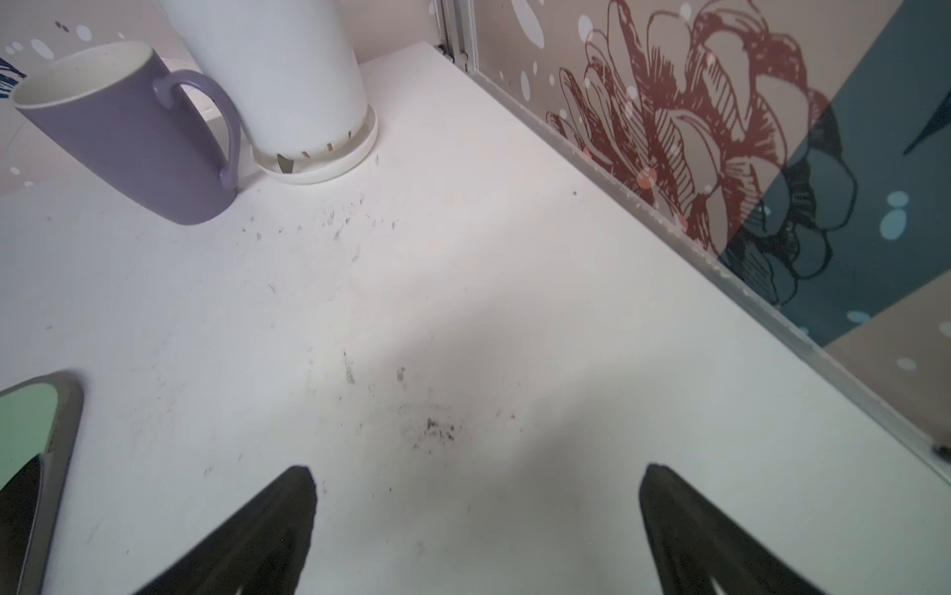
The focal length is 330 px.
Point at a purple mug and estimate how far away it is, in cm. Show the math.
Position in the image: (107, 102)
Opposite edges: (100, 177), (178, 71)
Size in pixels = sqrt((178 - 100)**2 + (177 - 71)**2) = 132 px
Physical size ~ 8.6 cm
Distance = focal length * physical size / size in pixels = 330 * 8.6 / 132 = 21.5 cm
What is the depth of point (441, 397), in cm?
19.1
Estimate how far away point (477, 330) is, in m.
0.211
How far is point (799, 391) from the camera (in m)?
0.179
